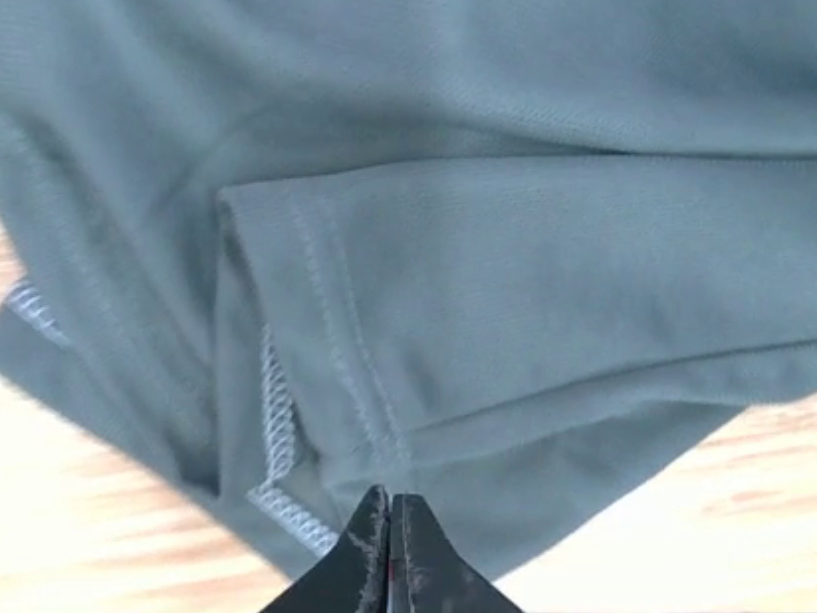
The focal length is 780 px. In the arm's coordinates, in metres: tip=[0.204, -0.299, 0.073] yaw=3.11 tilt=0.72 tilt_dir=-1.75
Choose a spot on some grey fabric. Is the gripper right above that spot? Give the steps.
Grey fabric: at (461, 221)
Going straight down, the gripper lands at: (370, 455)
Error right in the picture ≈ 0.024 m
Error up in the picture ≈ 0.059 m
Picture right, in the arm's axes = (cos(yaw), sin(yaw)) = (cos(3.11), sin(3.11)) = (-1.000, 0.032)
Picture up, in the arm's axes = (-sin(yaw), cos(yaw)) = (-0.032, -1.000)
Move = error right × picture right + error up × picture up = 0.024 × (-1.000, 0.032) + 0.059 × (-0.032, -1.000) = (-0.026, -0.058) m
Target = tip + move = (0.204, -0.299) + (-0.026, -0.058) = (0.178, -0.357) m
Distance to move = √((-0.026)² + (-0.058)²) = 0.064 m
Lined up (within 0.02 m)? 0.064 ≥ 0.02, so no
